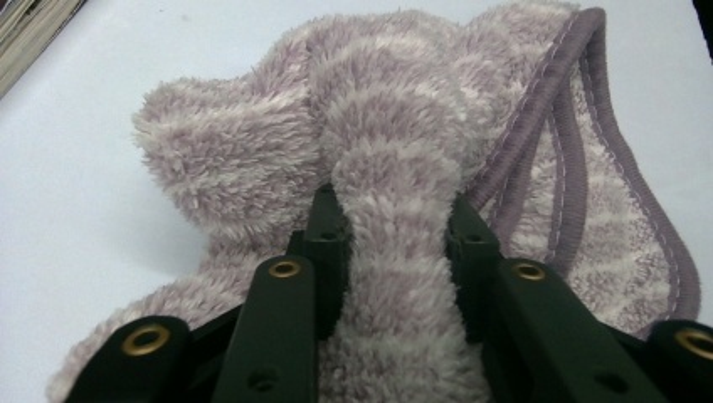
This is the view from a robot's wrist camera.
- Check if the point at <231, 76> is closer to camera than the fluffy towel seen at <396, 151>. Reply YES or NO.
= NO
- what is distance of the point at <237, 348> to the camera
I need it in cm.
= 5.1
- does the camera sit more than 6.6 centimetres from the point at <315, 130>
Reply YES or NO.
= YES
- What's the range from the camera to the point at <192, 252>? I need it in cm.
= 11.1
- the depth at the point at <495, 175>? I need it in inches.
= 4.1
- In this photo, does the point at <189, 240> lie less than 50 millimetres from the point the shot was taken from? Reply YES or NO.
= NO
